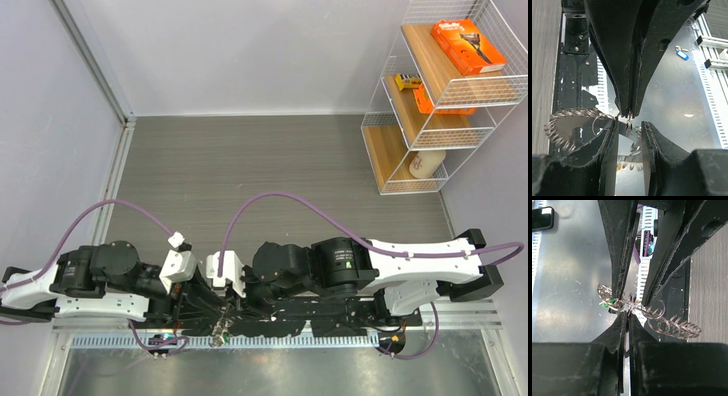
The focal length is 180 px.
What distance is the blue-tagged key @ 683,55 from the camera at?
Approximately 64.0 cm.
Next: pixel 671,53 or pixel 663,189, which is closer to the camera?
Pixel 663,189, I think.
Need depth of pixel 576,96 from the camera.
About 46.7 cm from the camera.
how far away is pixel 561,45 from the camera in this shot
I'd estimate 52.4 cm.
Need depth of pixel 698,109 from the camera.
Its depth is about 55.7 cm.
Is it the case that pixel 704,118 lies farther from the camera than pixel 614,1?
Yes
